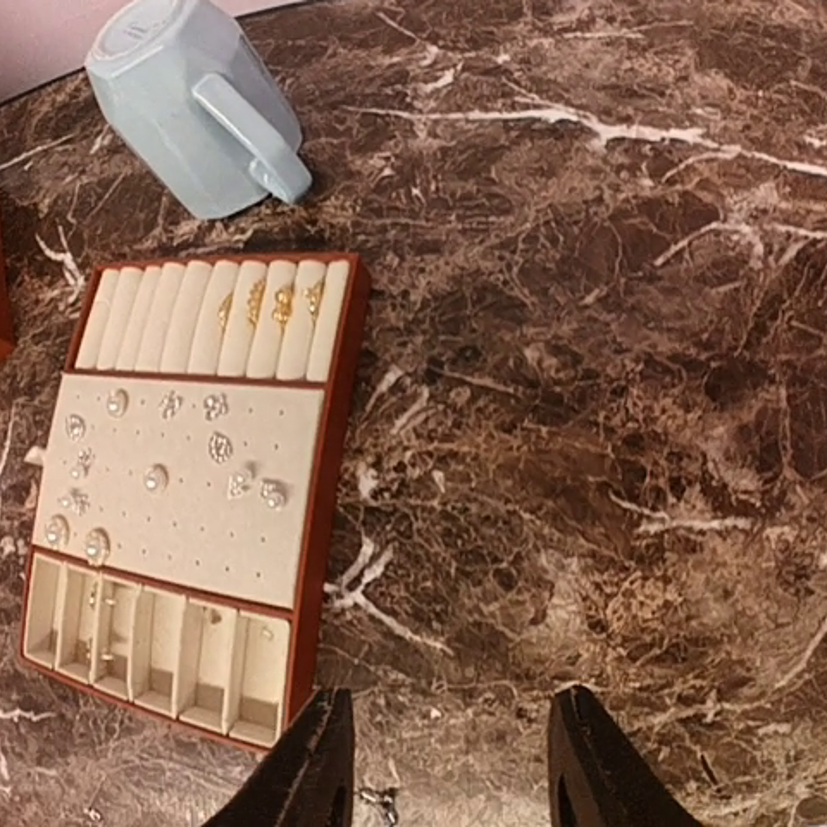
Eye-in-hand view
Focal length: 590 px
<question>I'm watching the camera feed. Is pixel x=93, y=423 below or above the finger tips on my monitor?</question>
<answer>above</answer>
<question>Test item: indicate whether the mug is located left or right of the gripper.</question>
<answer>left</answer>
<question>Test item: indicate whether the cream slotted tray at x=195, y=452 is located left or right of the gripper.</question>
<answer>left</answer>
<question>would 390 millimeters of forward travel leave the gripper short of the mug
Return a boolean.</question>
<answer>false</answer>
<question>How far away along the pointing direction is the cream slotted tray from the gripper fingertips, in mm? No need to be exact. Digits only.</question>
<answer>143</answer>
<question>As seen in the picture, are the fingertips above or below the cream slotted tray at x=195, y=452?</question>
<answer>below</answer>
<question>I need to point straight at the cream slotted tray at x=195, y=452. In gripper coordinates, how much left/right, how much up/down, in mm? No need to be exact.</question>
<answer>left 109, down 29</answer>
